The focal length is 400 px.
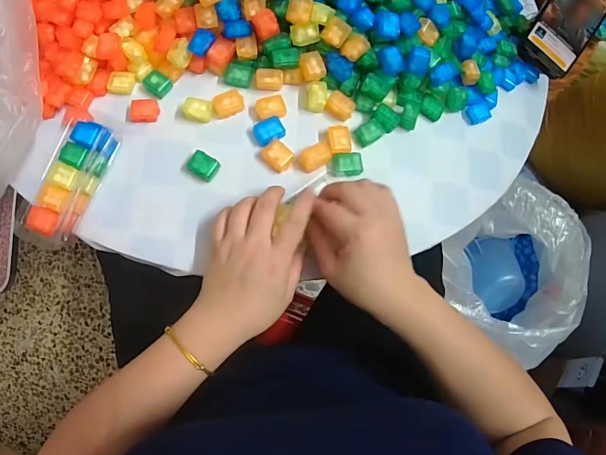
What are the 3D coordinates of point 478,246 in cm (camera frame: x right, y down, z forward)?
(38.7, 3.7, 80.9)

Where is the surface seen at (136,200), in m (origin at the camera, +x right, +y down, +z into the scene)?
(-0.157, -0.026, 0.355)

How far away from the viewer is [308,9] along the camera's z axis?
0.34m

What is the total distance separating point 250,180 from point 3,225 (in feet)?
1.14

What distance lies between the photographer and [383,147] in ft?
1.31

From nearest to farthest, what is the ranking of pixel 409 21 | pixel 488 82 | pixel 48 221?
pixel 48 221
pixel 409 21
pixel 488 82

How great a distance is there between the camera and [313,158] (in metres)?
0.38

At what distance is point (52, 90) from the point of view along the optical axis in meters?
0.34

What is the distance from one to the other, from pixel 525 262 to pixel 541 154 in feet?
1.14

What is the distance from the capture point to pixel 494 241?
2.726 ft

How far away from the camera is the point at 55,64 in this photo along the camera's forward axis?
0.32m

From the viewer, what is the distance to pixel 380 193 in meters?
0.33

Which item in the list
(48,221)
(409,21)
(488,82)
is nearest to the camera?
(48,221)

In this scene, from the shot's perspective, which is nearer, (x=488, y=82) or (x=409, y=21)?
(x=409, y=21)

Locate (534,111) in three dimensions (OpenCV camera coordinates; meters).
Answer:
(0.315, -0.153, 0.451)

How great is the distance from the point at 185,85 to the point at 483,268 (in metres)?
0.67

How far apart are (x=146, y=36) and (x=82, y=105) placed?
0.10 m

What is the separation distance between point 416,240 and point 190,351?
0.24m

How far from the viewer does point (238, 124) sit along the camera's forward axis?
1.257 ft

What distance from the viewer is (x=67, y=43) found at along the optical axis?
0.32 metres

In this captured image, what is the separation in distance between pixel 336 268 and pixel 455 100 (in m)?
0.24

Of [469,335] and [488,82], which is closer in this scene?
[469,335]
